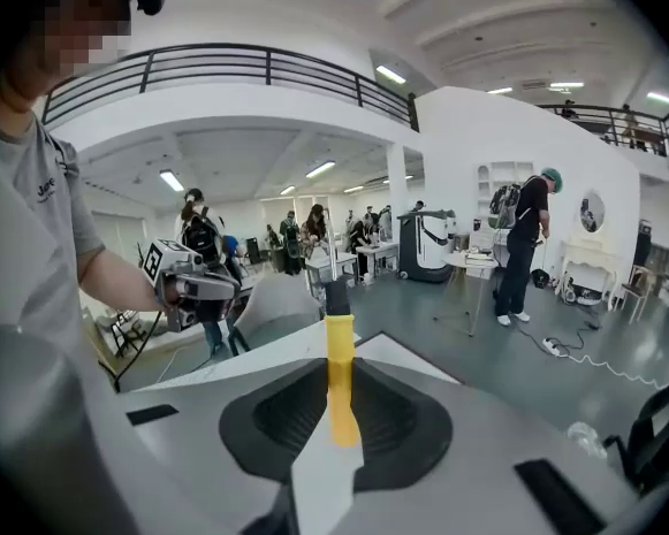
In this photo, of the yellow handle at column 340, row 375 and the spot at pixel column 397, row 226, the one closer to the camera is the yellow handle at column 340, row 375.
The photo places the spot at pixel column 301, row 203 at a depth of 5.22m.
Taking depth into account, the yellow handle at column 340, row 375 and the spot at pixel column 397, row 226 are 3.13m apart.
